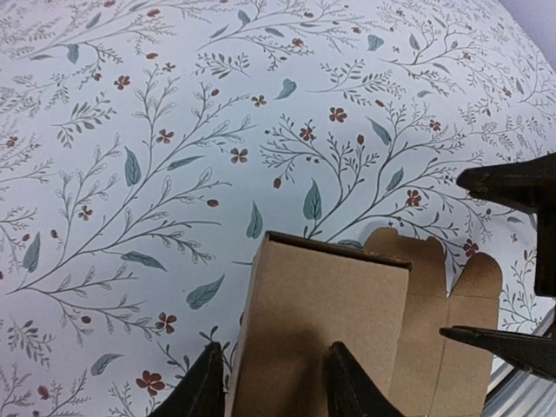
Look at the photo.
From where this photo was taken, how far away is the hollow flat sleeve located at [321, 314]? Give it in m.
0.099 m.

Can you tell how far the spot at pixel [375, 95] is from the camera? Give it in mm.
258 mm.

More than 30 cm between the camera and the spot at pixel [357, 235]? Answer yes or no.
No.

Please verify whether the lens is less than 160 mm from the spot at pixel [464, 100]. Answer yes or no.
No.

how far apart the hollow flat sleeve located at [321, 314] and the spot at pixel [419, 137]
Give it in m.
0.216 m.

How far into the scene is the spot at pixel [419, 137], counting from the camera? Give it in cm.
25.0 cm.

